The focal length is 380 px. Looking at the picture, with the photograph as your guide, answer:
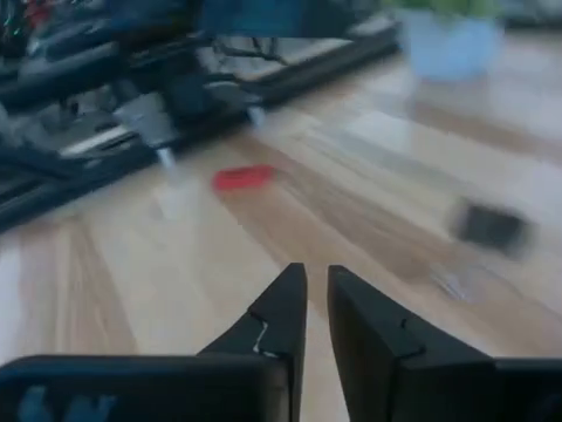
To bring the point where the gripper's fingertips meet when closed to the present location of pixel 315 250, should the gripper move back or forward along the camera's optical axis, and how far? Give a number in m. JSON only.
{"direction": "forward", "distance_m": 0.118}

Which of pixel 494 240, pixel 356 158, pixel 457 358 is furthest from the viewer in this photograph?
pixel 356 158

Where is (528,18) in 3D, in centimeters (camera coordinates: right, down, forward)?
(28.4, -22.1, 43.3)

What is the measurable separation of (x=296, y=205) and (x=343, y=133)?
111 millimetres

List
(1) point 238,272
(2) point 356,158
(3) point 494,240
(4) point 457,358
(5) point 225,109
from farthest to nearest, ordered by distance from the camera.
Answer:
(5) point 225,109 → (2) point 356,158 → (1) point 238,272 → (3) point 494,240 → (4) point 457,358

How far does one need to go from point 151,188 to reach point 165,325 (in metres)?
0.17

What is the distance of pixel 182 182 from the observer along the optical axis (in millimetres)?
340

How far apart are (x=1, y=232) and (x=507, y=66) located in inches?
20.11

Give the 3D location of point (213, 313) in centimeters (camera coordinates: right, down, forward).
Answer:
(-3.7, 5.6, 20.6)

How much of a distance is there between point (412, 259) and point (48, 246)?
278 mm

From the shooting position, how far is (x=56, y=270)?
0.902ft

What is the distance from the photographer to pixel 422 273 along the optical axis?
7.65 inches

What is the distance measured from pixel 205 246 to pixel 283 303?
185 mm

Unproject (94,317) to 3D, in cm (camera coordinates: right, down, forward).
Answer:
(-11.2, 6.3, 22.6)

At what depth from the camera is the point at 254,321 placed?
70 mm

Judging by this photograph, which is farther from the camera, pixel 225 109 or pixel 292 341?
pixel 225 109

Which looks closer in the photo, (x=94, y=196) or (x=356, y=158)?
(x=356, y=158)

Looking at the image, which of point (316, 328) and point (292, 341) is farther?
point (316, 328)

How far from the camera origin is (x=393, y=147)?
0.30m

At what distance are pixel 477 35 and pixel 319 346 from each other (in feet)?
1.06

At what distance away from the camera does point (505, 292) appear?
0.571 feet

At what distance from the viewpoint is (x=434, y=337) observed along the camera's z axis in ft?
0.21

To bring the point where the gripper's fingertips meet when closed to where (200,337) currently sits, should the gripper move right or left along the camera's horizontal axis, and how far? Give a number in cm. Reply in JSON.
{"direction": "left", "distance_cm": 5.2}

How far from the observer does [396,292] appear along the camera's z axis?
0.619 feet

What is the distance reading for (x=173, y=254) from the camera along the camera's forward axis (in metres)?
0.26

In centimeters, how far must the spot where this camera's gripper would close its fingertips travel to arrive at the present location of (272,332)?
4.5

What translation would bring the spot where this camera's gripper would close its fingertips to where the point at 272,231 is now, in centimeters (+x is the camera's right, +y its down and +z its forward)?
(-1.7, -0.5, 14.3)
